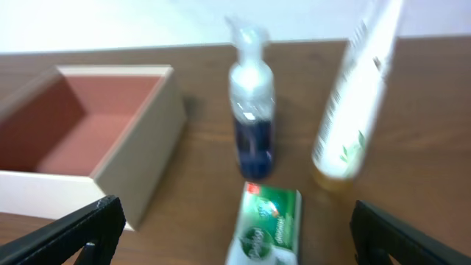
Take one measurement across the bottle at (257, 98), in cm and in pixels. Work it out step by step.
Physical size ≈ 4.1 cm
Edge pixels: (229, 99), (274, 98)
Size in pixels = √((274 - 229)² + (99 - 98)²) = 45 px
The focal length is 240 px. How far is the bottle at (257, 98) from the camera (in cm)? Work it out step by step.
Distance = focal length · physical size / size in pixels = 240 · 4.1 / 45 = 21.9 cm
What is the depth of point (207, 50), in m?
0.572
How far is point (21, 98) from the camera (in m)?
0.307
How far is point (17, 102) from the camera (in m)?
0.302
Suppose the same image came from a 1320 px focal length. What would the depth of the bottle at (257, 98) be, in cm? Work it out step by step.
Distance = focal length · physical size / size in pixels = 1320 · 4.1 / 45 = 120.3 cm
